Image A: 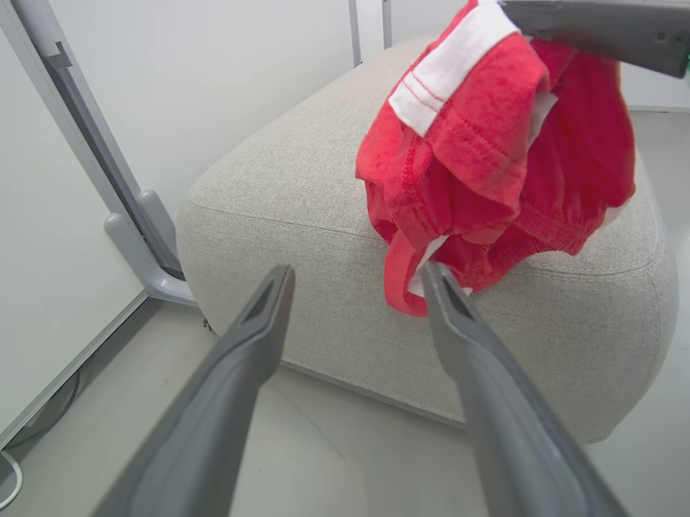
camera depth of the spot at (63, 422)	60 cm
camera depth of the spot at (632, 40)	12 cm
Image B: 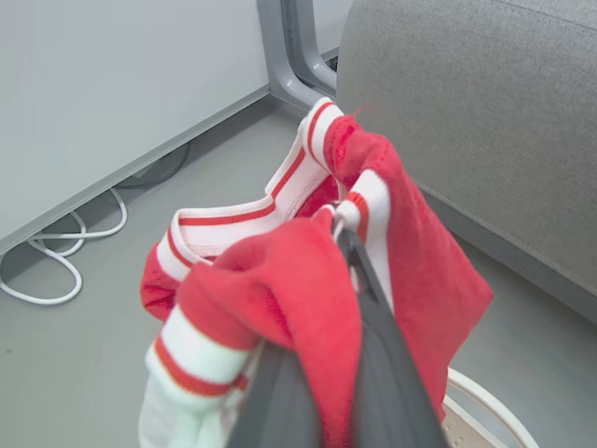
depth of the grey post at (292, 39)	70 cm
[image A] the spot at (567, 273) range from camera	26 cm
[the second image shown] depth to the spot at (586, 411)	39 cm
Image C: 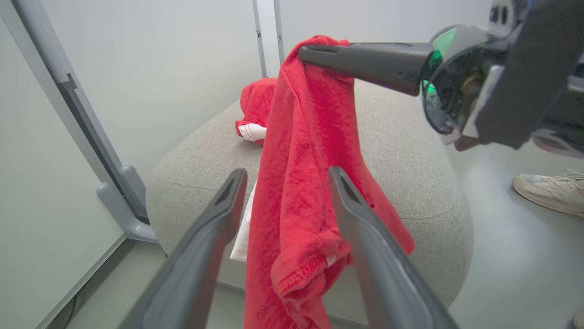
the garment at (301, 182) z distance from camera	14 cm
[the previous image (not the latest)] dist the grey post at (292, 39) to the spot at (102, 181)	40 cm
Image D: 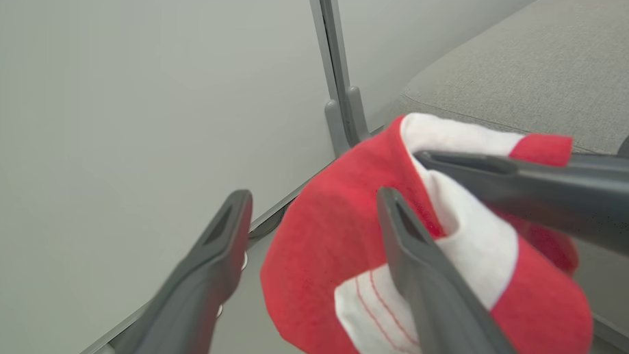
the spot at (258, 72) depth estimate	65 cm
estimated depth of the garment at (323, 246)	13 cm
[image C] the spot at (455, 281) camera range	27 cm
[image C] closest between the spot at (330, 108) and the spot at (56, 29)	the spot at (330, 108)
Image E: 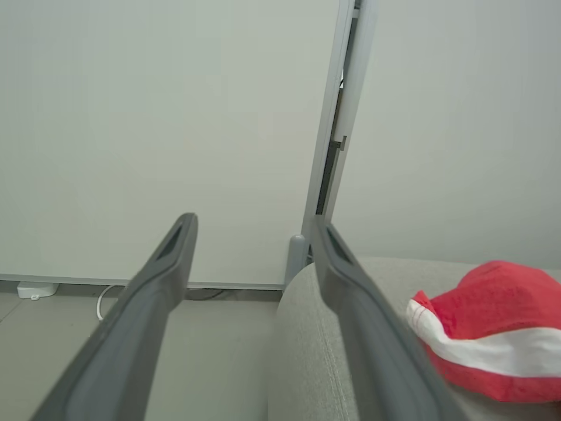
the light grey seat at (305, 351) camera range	34 cm
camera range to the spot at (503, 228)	82 cm
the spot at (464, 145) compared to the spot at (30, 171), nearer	the spot at (30, 171)
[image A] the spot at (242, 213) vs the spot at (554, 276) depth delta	13 cm
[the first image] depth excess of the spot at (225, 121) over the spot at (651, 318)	57 cm
